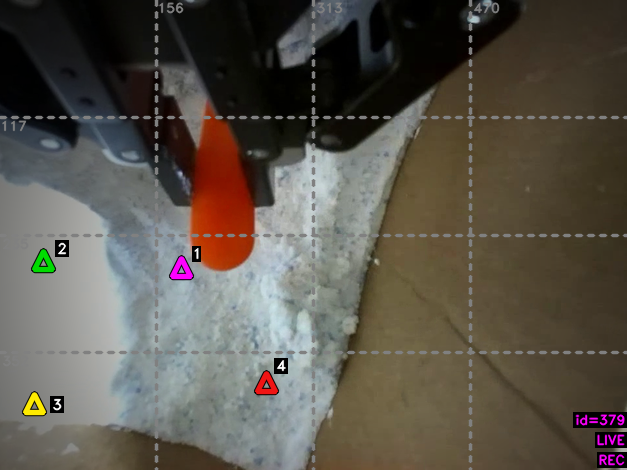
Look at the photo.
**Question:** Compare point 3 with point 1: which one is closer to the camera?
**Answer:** point 3

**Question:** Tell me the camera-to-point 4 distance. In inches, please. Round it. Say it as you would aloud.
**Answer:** seven inches

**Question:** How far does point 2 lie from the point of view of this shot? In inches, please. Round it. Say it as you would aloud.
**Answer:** seven inches

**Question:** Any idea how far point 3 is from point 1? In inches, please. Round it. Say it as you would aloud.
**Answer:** three inches

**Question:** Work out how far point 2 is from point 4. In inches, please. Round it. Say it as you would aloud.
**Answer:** four inches

